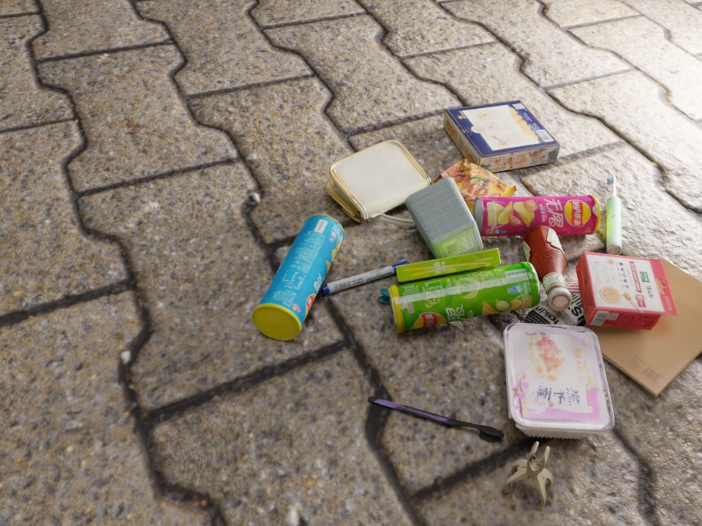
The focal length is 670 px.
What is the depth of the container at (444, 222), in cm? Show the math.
Edge pixels: (429, 184), (464, 254)
Actual span across the line of sight: about 12.7 cm
Span in the image = sqrt((464 - 429)^2 + (254 - 184)^2) = 78 px
Depth = focal length * actual span / span in the image = 670 * 12.7 / 78 = 109.1 cm
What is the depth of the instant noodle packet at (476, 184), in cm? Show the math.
Edge pixels: (453, 164), (510, 196)
Actual span across the line of sight: about 12.0 cm
Span in the image = sqrt((510 - 453)^2 + (196 - 164)^2) = 65 px
Depth = focal length * actual span / span in the image = 670 * 12.0 / 65 = 123.7 cm
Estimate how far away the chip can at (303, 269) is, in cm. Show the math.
Edge pixels: (328, 216), (268, 337)
Actual span across the line of sight: about 20.4 cm
Span in the image = sqrt((328 - 268)^2 + (337 - 216)^2) = 135 px
Depth = focal length * actual span / span in the image = 670 * 20.4 / 135 = 101.2 cm
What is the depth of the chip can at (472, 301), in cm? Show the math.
Edge pixels: (392, 309), (539, 281)
Actual span across the line of sight: about 22.1 cm
Span in the image = sqrt((539 - 392)^2 + (309 - 281)^2) = 150 px
Depth = focal length * actual span / span in the image = 670 * 22.1 / 150 = 98.7 cm
